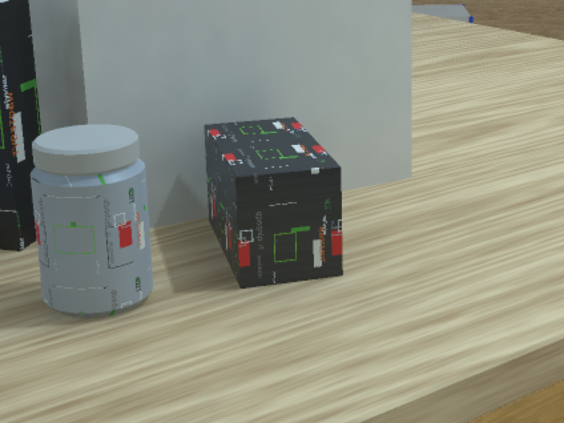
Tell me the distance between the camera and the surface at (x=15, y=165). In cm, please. 72.5 cm
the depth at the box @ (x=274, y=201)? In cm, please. 65.3 cm
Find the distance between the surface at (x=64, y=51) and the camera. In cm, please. 75.6 cm
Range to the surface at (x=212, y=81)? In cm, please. 76.3 cm
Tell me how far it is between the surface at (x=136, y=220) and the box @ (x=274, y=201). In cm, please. 8.4 cm
